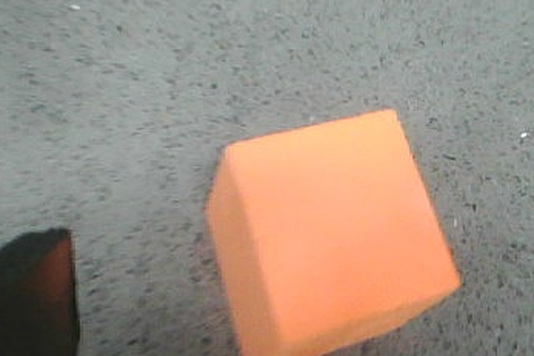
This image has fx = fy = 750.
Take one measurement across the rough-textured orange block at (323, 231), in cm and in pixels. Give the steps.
Physical size ~ 7.7 cm
Opposite edges: (220, 269), (427, 195)
Apparent size = sqrt((427 - 220)**2 + (269 - 195)**2) = 220 px
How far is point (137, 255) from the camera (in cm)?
26.7
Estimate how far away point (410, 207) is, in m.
0.24
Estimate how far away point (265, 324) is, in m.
0.22
